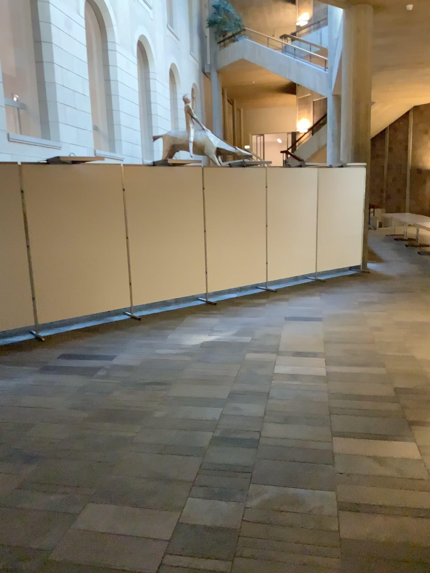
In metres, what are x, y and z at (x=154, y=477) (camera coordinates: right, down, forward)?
(-0.33, 1.10, 2.66)

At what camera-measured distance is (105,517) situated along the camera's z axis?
234 centimetres

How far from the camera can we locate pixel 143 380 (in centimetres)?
405

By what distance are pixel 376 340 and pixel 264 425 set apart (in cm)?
221

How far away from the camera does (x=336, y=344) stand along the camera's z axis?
4.82 meters

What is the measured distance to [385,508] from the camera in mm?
2342

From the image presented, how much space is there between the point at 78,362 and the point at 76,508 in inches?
86.7

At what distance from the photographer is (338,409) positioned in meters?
3.40

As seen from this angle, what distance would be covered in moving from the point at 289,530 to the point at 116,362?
2.64 metres

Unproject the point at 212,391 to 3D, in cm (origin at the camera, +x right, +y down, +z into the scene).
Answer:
(-1, 89, 380)

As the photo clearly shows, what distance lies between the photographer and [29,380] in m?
4.09

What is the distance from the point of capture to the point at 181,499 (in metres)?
2.46

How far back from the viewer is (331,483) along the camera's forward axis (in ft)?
8.38

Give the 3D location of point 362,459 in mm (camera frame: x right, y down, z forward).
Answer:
(868, 1043, 2775)

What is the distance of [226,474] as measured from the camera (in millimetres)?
2670

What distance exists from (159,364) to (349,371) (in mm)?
1708

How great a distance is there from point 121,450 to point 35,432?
2.21ft
